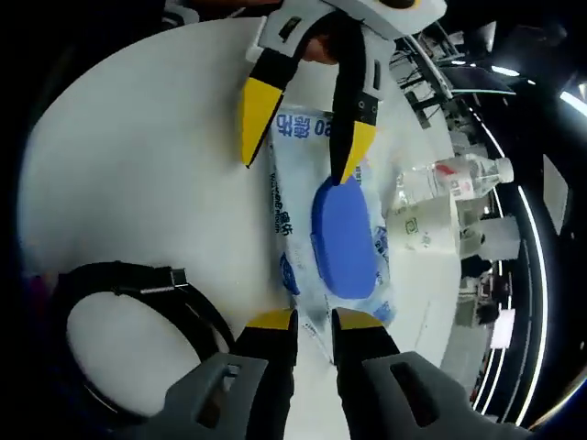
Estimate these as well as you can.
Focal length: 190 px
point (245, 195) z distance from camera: 11.4 cm
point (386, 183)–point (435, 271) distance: 28.7 cm
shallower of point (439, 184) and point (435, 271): point (439, 184)
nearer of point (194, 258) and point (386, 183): point (194, 258)
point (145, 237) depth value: 7.2 cm
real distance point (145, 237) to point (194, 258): 3.1 cm
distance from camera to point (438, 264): 41.4 cm
